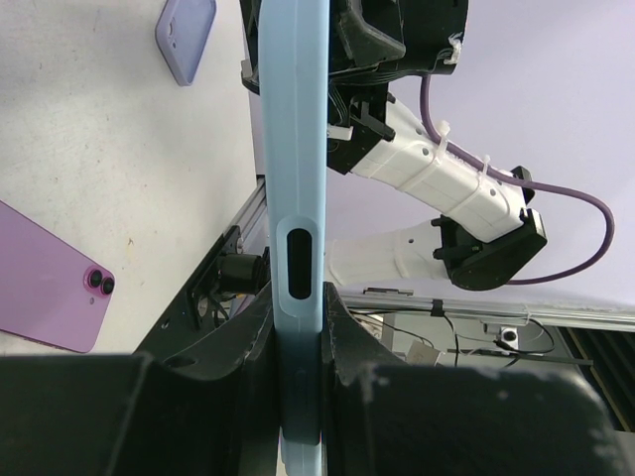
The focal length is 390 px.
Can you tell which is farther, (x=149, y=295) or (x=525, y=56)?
(x=525, y=56)

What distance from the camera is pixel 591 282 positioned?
2.829 feet

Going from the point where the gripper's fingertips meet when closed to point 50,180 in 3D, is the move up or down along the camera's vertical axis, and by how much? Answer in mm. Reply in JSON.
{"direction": "up", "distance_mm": 61}

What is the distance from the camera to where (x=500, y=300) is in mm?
916

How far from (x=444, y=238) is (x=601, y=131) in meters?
0.483

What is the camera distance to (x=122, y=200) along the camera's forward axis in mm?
362

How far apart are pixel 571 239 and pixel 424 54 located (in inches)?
29.41

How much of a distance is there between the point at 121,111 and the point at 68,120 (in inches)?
2.68

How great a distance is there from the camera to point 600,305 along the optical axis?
88.4 cm

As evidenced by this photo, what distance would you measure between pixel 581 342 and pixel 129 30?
405.0cm

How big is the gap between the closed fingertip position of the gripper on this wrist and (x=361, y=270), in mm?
408

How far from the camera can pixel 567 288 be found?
87.8 cm

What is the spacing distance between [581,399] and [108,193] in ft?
1.233

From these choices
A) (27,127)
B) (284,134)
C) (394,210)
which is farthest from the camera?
(394,210)

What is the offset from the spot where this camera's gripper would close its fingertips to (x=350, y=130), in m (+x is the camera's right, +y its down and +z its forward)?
(0.034, -0.110, 0.174)

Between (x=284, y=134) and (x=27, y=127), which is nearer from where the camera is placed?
(x=284, y=134)

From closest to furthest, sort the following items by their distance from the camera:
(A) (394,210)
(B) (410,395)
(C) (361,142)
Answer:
1. (B) (410,395)
2. (C) (361,142)
3. (A) (394,210)

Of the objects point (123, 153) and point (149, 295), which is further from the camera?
point (149, 295)

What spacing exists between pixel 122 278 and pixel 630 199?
0.918 m

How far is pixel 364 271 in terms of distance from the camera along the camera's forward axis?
55.0 centimetres

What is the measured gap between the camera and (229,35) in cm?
60.2

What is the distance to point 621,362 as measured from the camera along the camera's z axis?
286.3 cm

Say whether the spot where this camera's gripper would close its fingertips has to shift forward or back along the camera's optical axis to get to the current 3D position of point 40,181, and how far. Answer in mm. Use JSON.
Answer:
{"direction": "forward", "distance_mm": 120}

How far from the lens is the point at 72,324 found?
300mm

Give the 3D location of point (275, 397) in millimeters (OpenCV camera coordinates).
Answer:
(-11, 41, 104)

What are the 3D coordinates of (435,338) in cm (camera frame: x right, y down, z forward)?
(28.0, 22.5, 91.2)

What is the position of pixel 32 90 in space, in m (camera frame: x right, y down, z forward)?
(-0.190, -0.102, 0.259)
